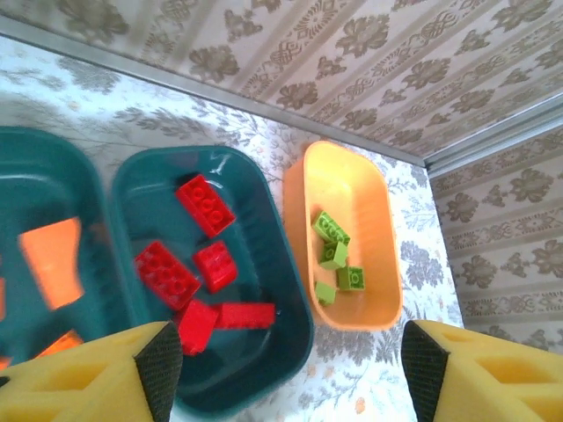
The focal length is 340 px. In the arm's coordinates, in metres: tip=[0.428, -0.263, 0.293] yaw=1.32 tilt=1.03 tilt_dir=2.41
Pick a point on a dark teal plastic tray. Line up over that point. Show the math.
Dark teal plastic tray: pixel (243, 364)
Spot straight below the gripper: (101, 354)
Offset right in the image ≈ 0.141 m
Offset up in the image ≈ -0.010 m
Image right, in the arm's axes = (cos(yaw), sin(yaw)) = (cos(1.32), sin(1.32)) = (0.248, 0.969)
Image up, in the arm's axes = (-sin(yaw), cos(yaw)) = (-0.969, 0.248)
Move = offset right · image right + offset up · image up = 0.141 · (0.248, 0.969) + (-0.010) · (-0.969, 0.248) = (0.045, 0.134) m
Goal = tip + move = (0.428, -0.263) + (0.045, 0.134) = (0.473, -0.129) m
Length of the move = √(0.045² + 0.134²) = 0.141 m
Lined up before the move (within 0.02 m)? 0.141 ≥ 0.02, so no
